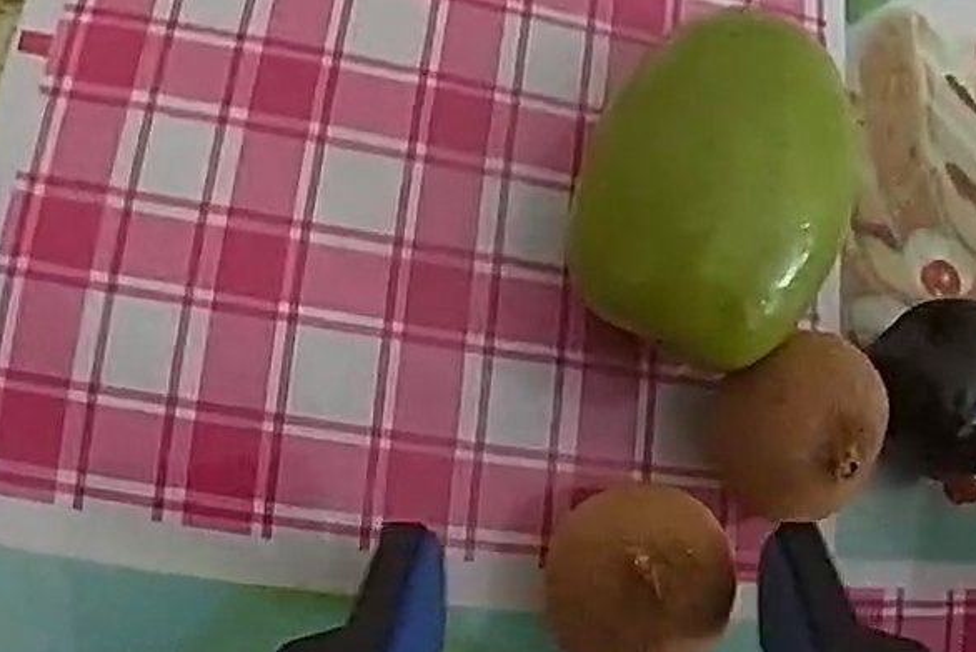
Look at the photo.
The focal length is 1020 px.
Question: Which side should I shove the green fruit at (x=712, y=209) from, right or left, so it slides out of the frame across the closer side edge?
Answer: left

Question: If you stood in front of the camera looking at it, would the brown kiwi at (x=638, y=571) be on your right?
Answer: no

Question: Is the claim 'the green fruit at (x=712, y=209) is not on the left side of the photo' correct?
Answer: yes

